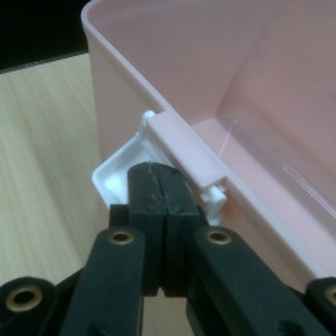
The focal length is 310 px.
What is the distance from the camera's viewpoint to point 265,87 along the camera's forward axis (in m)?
0.265

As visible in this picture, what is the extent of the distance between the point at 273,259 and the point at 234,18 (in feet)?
0.623

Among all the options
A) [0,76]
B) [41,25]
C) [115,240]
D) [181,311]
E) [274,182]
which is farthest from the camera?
[41,25]

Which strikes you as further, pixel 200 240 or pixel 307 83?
pixel 307 83

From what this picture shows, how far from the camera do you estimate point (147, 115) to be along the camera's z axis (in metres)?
0.097

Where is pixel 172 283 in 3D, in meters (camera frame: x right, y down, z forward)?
(0.001, 0.029, 0.077)

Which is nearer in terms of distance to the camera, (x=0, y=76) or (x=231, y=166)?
(x=231, y=166)

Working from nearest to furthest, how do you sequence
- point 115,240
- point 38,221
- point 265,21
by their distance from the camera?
point 115,240, point 38,221, point 265,21

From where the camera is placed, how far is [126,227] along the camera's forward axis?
0.233 feet

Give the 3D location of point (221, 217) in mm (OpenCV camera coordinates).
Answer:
(14, 13, 83)

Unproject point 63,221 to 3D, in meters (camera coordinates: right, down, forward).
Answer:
(-0.075, 0.039, 0.211)

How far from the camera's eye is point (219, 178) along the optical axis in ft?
0.294

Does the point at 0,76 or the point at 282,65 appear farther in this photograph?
the point at 0,76

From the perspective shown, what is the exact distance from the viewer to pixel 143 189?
0.081 meters

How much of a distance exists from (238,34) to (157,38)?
71 mm

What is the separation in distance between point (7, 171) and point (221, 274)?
221mm

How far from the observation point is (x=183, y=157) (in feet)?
0.302

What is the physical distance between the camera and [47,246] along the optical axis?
0.649ft

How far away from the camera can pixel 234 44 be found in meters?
0.235

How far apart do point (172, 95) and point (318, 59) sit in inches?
4.01

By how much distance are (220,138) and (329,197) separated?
0.096 m

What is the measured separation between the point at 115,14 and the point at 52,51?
0.353 meters

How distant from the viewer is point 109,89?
0.465ft
